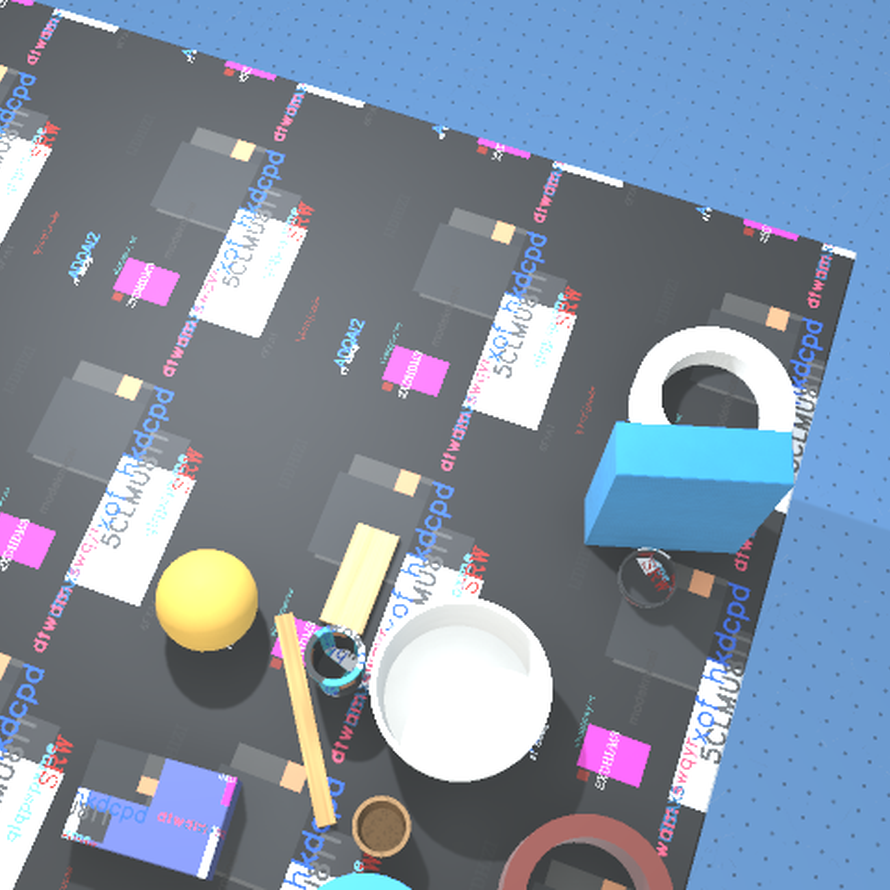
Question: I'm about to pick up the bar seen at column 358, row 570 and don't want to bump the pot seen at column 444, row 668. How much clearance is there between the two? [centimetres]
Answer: 2.4cm.

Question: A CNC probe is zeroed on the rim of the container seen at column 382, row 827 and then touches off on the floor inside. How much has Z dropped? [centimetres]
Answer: 3.0cm.

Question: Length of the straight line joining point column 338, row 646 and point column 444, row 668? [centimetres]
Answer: 7.2cm.

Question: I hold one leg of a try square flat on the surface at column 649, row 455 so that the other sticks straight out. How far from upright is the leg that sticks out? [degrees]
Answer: 0 deg.

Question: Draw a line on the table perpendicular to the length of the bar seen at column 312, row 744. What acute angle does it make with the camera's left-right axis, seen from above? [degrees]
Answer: 18 deg.

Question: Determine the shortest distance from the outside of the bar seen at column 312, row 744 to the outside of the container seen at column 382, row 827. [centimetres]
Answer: 1.3cm.

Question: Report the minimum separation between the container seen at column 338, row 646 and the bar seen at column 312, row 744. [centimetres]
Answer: 0.4cm.

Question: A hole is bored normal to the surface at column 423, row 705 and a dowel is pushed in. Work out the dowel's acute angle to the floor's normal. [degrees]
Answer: 0 deg.

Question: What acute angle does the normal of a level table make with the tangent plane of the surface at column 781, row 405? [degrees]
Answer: 90 deg.

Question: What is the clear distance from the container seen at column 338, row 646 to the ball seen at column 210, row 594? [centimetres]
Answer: 4.2cm.

